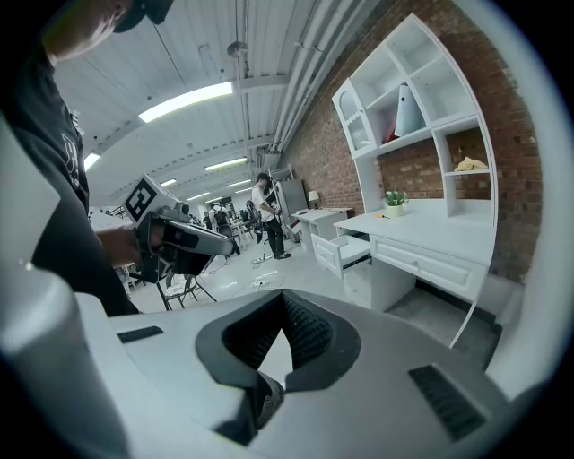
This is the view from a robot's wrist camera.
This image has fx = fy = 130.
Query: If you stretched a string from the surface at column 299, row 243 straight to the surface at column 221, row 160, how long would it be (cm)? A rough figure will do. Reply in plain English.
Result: Somewhere around 331 cm.
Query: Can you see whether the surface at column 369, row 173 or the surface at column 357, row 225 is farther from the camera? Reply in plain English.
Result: My answer is the surface at column 369, row 173.
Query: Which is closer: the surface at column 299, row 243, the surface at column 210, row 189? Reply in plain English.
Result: The surface at column 299, row 243 is closest.
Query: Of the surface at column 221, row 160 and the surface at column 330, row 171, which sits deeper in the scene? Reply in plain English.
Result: I'd go with the surface at column 221, row 160.
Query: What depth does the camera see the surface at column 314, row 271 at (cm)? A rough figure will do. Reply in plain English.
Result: Looks like 184 cm.
